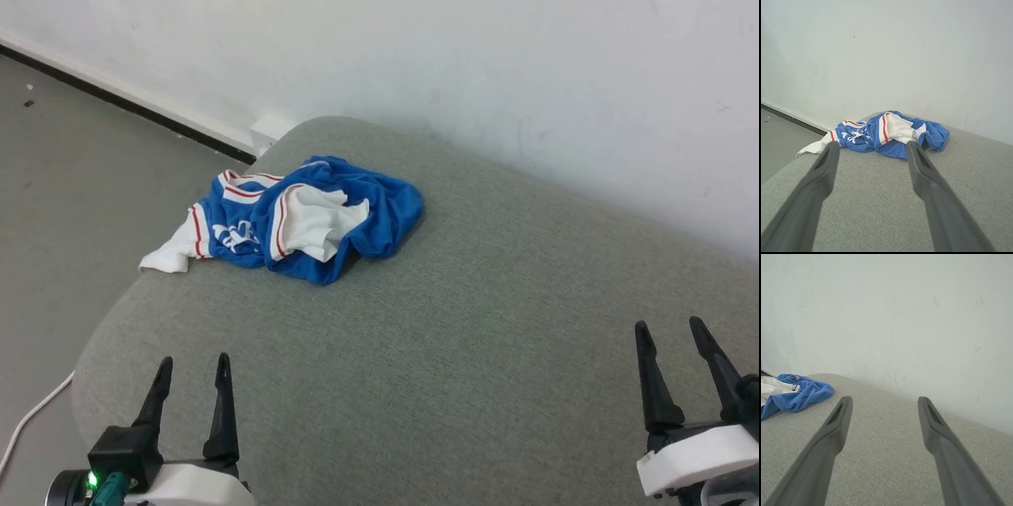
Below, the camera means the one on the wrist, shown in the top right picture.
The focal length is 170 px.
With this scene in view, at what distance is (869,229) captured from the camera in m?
0.232

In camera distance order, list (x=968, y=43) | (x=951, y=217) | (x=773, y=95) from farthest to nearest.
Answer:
(x=773, y=95)
(x=968, y=43)
(x=951, y=217)

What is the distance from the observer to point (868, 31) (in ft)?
2.249

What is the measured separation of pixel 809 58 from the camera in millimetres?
898

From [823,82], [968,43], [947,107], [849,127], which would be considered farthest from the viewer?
[823,82]

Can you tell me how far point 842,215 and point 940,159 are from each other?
0.208 m

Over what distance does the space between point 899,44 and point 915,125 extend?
1.210 feet

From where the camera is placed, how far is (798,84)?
103.8 centimetres

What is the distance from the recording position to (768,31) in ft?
3.183

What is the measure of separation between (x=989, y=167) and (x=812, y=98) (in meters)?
0.975

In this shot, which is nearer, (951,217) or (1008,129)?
(951,217)

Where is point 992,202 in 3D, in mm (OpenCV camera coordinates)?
(161, 117, 269)

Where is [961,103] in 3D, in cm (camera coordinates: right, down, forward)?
(26.9, -8.0, 63.5)

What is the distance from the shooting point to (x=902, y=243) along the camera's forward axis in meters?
0.220

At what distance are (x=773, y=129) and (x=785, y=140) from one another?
0.551 feet

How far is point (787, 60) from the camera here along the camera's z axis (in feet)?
3.268

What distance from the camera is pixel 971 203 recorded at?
26.6 cm

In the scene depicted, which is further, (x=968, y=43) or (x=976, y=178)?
(x=968, y=43)

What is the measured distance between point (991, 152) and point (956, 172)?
129mm

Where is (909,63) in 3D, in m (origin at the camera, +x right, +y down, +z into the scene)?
(0.087, -0.240, 0.662)

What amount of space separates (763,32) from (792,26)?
30.0 cm

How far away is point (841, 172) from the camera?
313 millimetres

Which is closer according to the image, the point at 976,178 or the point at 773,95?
the point at 976,178
